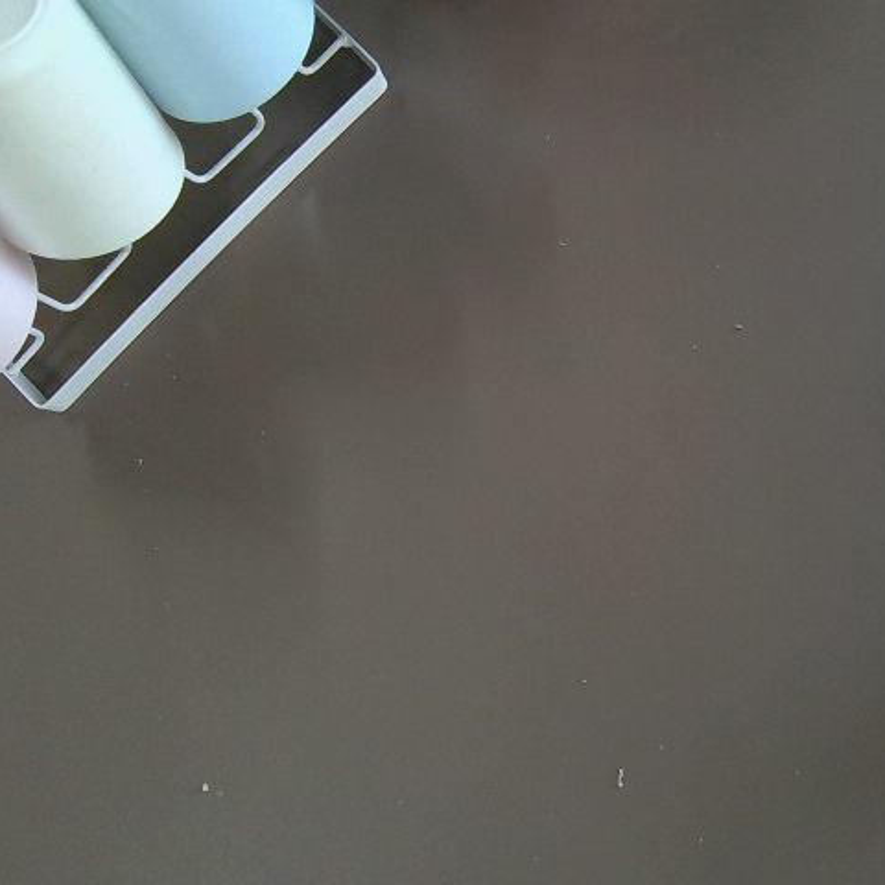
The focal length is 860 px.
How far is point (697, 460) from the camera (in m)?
0.386
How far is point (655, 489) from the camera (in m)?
0.386
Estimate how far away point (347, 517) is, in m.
0.395
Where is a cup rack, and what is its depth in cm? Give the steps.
Pixel: (251, 155)
Endpoints: (7, 377), (349, 36)
Size in the image = √((349 - 7)² + (377 - 36)²) = 483 px
Real size ≈ 22.7 cm
Depth = focal length × real size / size in the image = 860 × 22.7 / 483 = 40.4 cm
